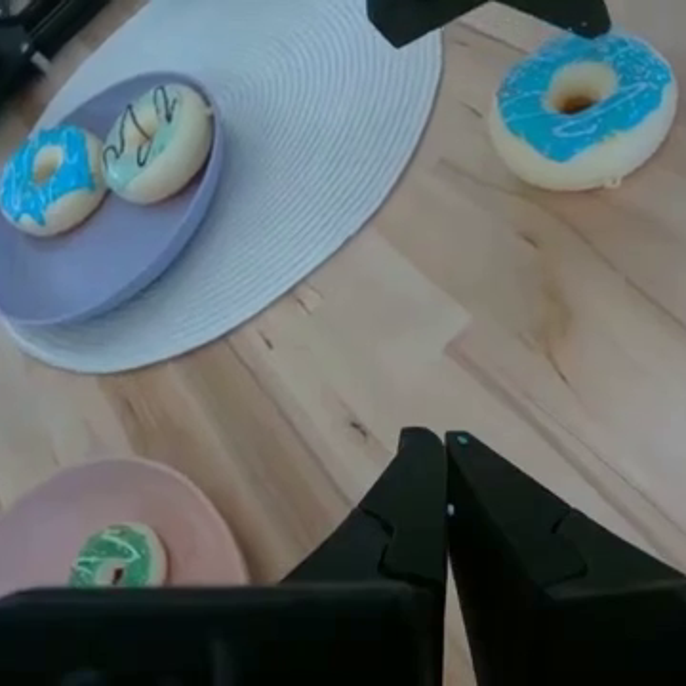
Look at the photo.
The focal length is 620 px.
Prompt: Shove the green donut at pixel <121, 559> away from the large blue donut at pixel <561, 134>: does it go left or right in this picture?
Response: left

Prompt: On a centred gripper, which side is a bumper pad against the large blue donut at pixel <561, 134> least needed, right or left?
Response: left

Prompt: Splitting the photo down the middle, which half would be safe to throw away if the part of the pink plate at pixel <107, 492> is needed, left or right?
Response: right

